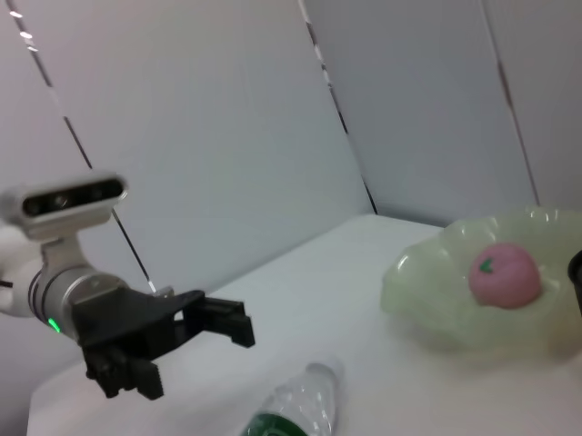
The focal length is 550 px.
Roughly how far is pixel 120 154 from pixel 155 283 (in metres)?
0.21

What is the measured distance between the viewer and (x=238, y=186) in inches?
35.55

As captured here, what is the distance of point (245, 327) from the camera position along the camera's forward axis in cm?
40.9

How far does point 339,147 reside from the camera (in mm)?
953

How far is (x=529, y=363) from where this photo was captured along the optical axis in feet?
1.47

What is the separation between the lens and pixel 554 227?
0.56m

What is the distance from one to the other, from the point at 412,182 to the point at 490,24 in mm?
314

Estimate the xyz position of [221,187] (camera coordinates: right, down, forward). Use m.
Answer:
(-0.123, -0.052, 0.893)

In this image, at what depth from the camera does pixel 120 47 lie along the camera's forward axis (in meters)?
0.81

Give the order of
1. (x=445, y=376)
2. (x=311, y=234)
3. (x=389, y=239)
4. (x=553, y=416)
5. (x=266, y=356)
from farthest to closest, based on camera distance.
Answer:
(x=311, y=234)
(x=389, y=239)
(x=266, y=356)
(x=445, y=376)
(x=553, y=416)

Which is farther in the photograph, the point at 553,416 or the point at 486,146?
the point at 486,146

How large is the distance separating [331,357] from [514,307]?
18.4 centimetres

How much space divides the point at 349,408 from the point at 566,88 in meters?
0.35

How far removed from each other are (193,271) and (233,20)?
1.317ft

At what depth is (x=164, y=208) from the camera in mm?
866

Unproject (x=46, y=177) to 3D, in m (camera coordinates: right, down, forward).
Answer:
(-0.361, -0.061, 0.801)

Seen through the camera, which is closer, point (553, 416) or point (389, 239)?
point (553, 416)

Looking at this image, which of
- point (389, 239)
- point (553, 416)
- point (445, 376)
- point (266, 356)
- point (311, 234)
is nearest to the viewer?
point (553, 416)

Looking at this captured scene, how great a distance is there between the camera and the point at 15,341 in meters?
0.82

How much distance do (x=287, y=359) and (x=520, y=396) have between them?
0.844 ft

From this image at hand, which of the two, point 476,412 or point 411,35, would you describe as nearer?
point 476,412

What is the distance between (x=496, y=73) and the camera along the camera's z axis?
0.57 meters

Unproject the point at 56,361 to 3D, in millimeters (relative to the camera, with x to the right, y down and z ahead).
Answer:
(-364, 215, 843)
